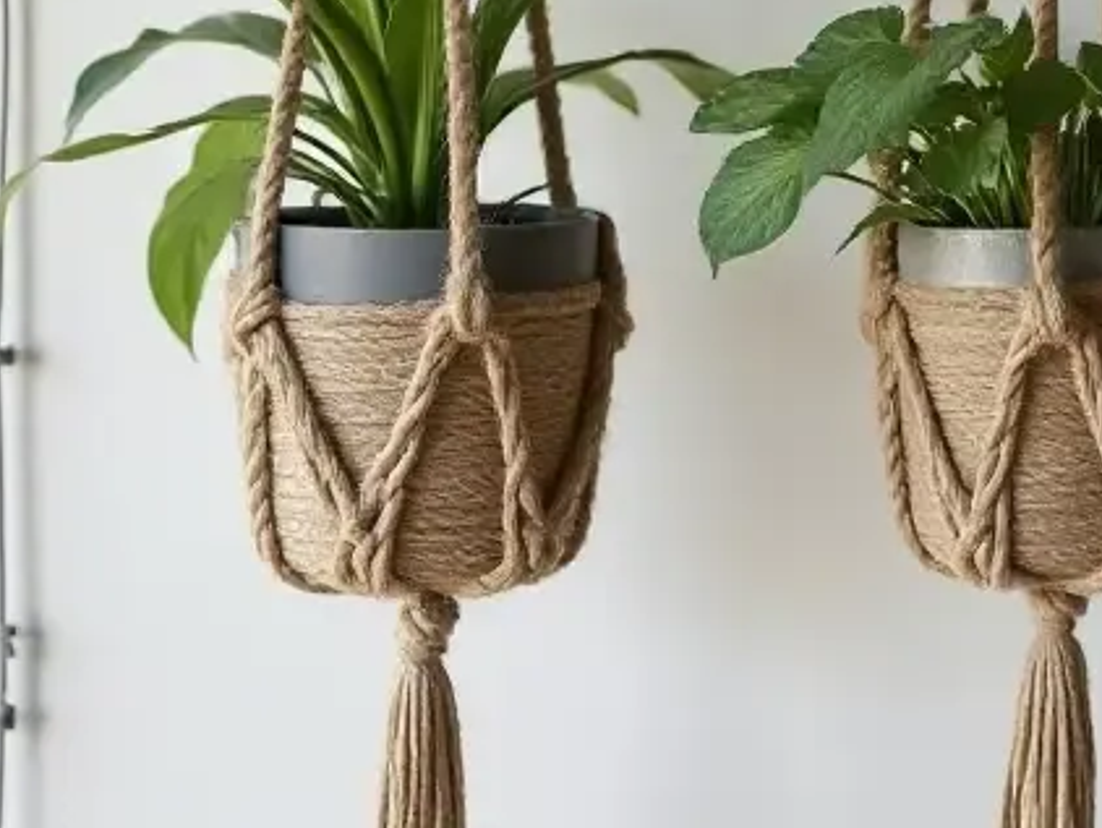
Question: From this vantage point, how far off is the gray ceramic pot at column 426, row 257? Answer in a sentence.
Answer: From where the picture was taken, the gray ceramic pot at column 426, row 257 is about 5.2ft away.

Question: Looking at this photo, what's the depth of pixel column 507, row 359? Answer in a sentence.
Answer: Pixel column 507, row 359 is at a depth of 5.2ft.

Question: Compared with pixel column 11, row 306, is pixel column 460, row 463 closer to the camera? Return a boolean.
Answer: True

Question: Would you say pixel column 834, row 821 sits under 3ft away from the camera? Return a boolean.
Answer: False

